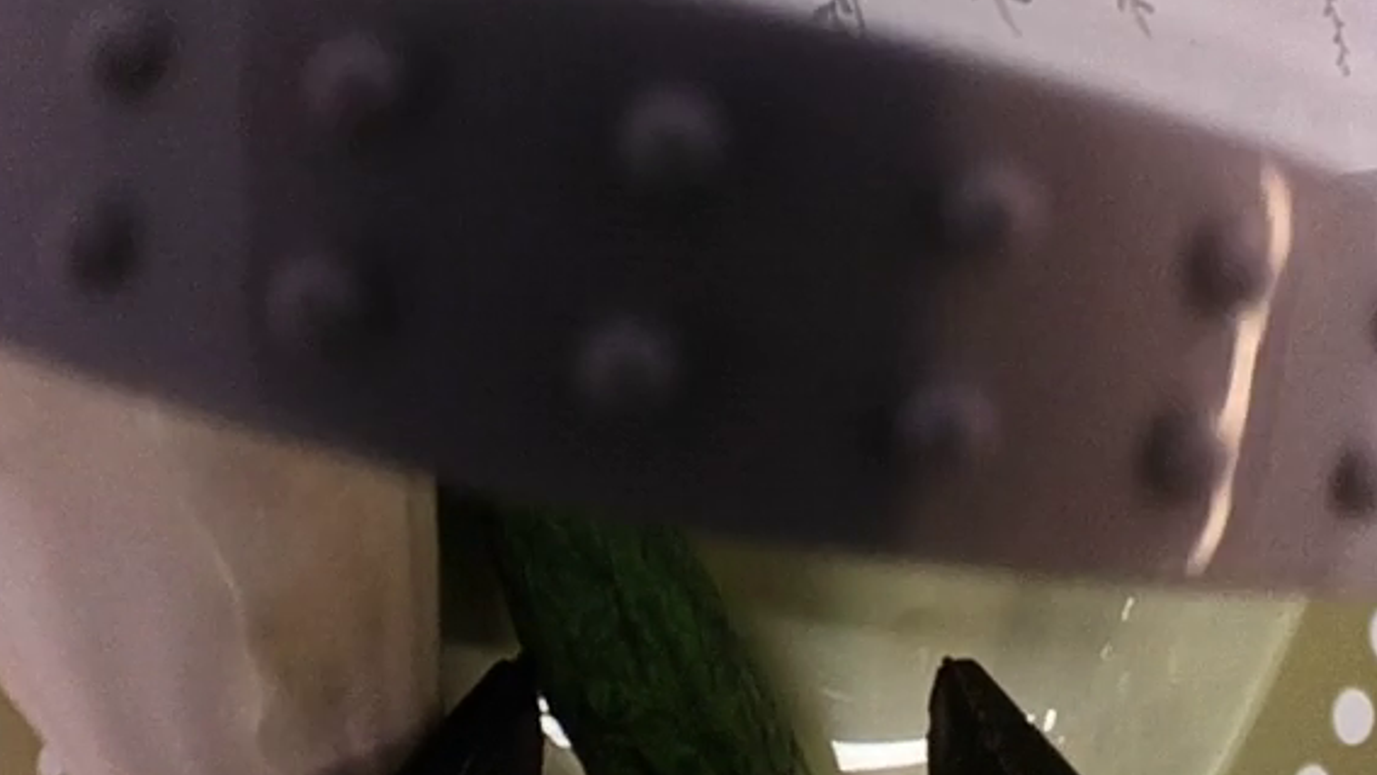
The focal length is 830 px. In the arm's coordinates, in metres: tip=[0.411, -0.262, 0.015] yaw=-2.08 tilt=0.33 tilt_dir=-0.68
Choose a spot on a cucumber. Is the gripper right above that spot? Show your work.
Cucumber: pixel (652, 681)
Going straight down, the gripper lands at: (735, 684)
Gap right in the picture ≈ -0.010 m
Gap up in the picture ≈ 0.002 m
Picture right, in the arm's axes = (cos(yaw), sin(yaw)) = (cos(-2.08), sin(-2.08)) = (-0.487, -0.873)
Picture up, in the arm's axes = (-sin(yaw), cos(yaw)) = (0.873, -0.487)
Move = gap right * picture right + gap up * picture up = -0.010 * (-0.487, -0.873) + 0.002 * (0.873, -0.487) = (0.007, 0.008) m
New position = tip + move = (0.411, -0.262) + (0.007, 0.008) = (0.418, -0.254) m
Distance to move = sqrt(0.007^2 + 0.008^2) = 0.011 m
Lined up (within 0.02 m)? 0.011 < 0.02, so yes
